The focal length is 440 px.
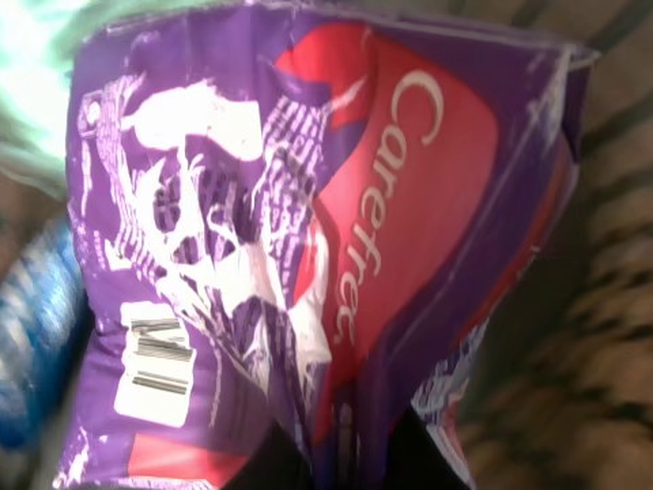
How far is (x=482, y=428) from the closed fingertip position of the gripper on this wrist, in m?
0.157

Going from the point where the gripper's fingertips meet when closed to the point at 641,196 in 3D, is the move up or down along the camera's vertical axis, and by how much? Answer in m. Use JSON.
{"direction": "up", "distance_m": 0.058}

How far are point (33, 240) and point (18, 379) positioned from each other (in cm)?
7.3

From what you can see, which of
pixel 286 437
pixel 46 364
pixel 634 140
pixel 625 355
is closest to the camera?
pixel 286 437

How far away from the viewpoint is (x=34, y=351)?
0.768 feet

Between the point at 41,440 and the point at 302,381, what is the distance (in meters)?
0.245

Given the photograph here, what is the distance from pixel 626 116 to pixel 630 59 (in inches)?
1.12

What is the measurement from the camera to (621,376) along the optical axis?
0.179m

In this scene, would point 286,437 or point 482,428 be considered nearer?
point 286,437

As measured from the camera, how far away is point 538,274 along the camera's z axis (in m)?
0.251

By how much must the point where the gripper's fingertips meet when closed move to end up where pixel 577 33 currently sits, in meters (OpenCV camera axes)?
(0.110, -0.129, 0.097)

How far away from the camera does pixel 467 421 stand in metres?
0.228

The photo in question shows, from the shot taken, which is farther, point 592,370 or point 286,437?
point 592,370

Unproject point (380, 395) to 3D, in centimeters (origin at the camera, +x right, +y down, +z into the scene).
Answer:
(0.8, 2.3, 6.7)

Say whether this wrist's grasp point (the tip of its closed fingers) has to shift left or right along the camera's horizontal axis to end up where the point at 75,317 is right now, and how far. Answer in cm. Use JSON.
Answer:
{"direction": "left", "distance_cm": 13.6}

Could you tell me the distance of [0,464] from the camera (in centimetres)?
23.5

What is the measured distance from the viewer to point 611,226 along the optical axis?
23.3 cm

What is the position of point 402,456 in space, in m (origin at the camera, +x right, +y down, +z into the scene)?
(0.011, 0.030, 0.061)

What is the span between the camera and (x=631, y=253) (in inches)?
8.62

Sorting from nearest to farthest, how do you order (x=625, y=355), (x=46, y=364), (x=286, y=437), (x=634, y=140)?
(x=286, y=437), (x=625, y=355), (x=634, y=140), (x=46, y=364)

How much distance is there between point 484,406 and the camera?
0.229 m

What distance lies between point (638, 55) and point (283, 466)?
8.39 inches

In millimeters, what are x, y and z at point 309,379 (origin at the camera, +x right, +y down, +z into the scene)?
(-3, 21, 68)

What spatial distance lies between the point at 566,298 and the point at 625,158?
81 mm

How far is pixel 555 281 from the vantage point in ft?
0.816

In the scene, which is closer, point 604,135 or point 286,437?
point 286,437

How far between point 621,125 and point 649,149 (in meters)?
0.017
